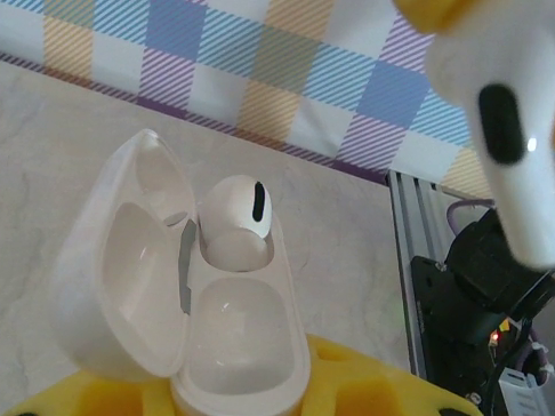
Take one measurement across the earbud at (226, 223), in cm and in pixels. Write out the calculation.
Actual span: about 1.4 cm
Endpoints: (200, 223), (270, 223)
Span in the image = 270 - 200 = 70 px
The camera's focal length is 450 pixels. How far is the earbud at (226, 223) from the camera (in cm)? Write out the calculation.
Depth = focal length * actual span / span in the image = 450 * 1.4 / 70 = 9.0 cm
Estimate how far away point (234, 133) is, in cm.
76.9
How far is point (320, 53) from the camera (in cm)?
66.7
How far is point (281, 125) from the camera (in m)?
0.742
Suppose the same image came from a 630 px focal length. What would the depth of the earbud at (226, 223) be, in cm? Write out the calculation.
Depth = focal length * actual span / span in the image = 630 * 1.4 / 70 = 12.6 cm
